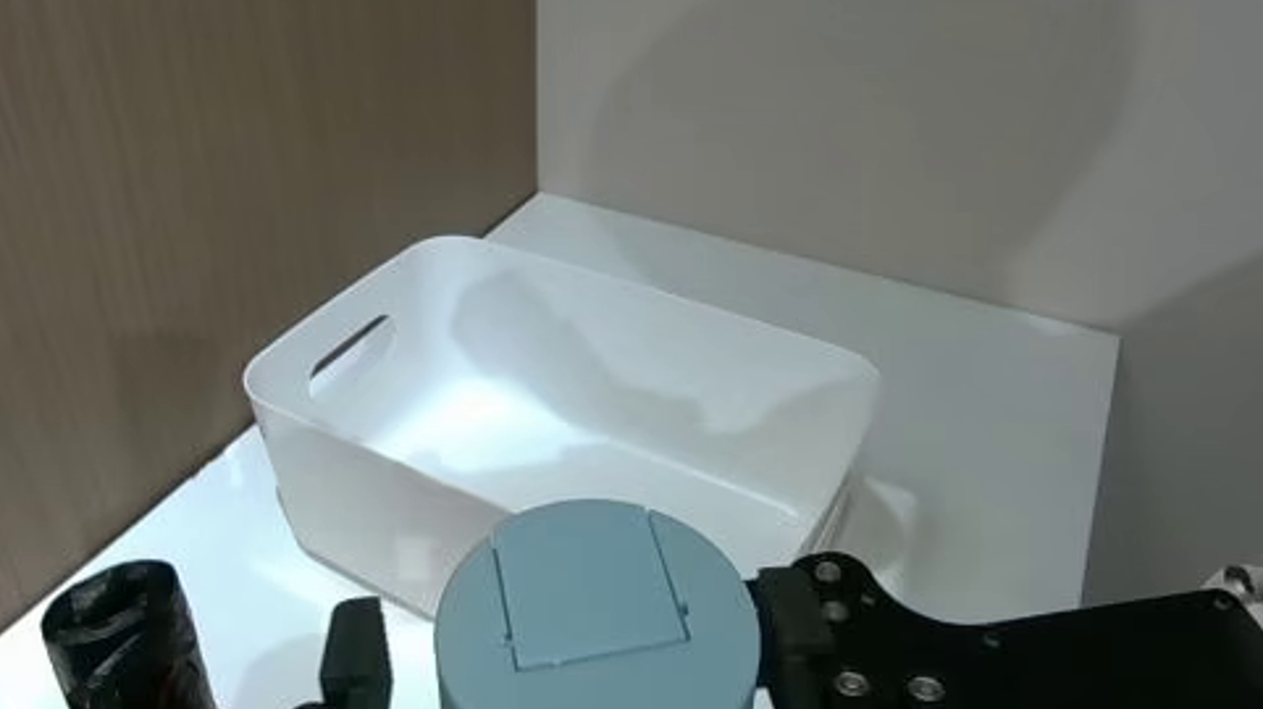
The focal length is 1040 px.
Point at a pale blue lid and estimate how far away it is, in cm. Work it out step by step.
Position in the image: (597, 626)
Edge pixels: (437, 666), (757, 666)
Size in pixels = 757 - 437 = 320 px
True size ≈ 5.0 cm
Depth = focal length · true size / size in pixels = 1040 · 5.0 / 320 = 16.2 cm
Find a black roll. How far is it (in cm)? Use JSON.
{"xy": [119, 631], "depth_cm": 34.7}
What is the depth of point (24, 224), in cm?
50.3
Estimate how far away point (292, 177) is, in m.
0.667
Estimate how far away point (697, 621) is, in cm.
16.7
